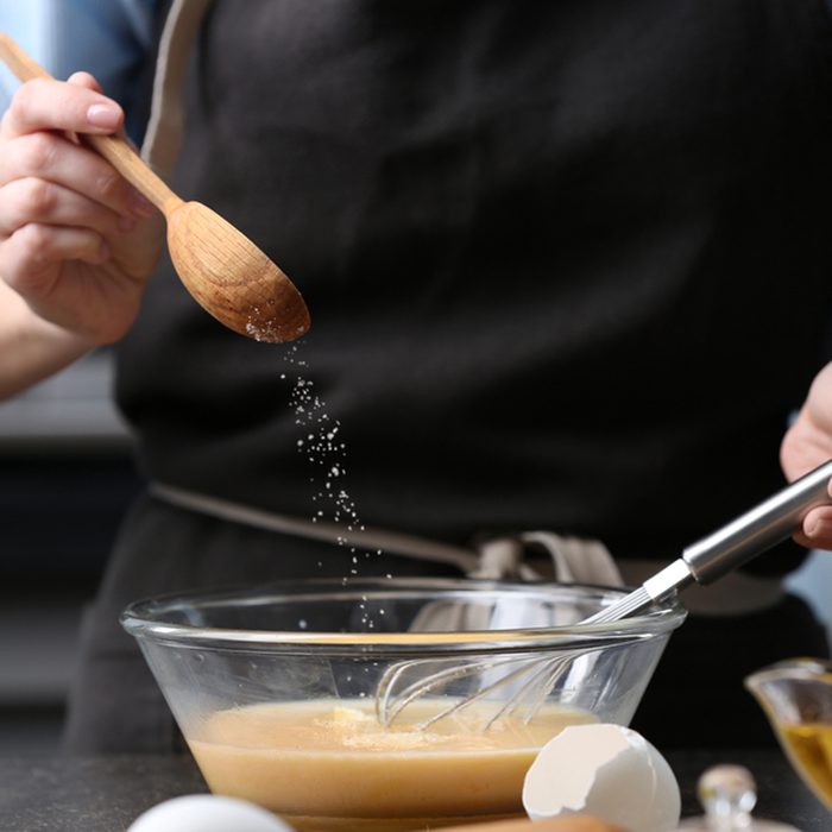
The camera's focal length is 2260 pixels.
[INFO] the glass bowl rim located at (395, 644) len: 0.210 m.
